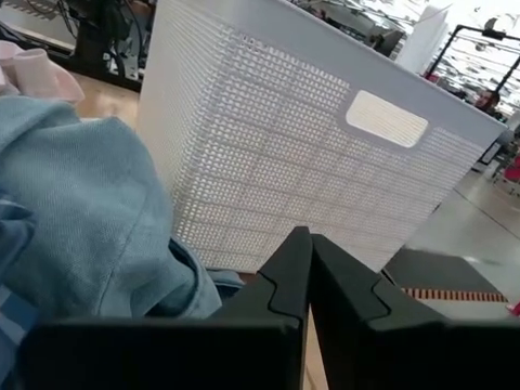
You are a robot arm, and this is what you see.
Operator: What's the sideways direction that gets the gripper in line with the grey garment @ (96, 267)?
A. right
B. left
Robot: B
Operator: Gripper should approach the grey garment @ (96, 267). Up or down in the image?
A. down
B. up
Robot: A
